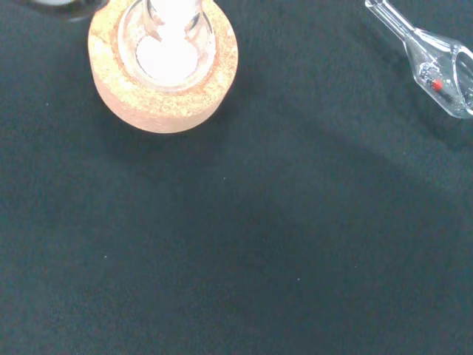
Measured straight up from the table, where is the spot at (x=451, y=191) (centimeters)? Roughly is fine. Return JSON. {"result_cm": 0}
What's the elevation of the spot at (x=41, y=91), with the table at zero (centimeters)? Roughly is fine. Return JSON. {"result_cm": 0}
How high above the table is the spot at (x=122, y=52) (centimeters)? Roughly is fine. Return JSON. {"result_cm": 3}
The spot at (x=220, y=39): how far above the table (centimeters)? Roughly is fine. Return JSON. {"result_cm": 3}
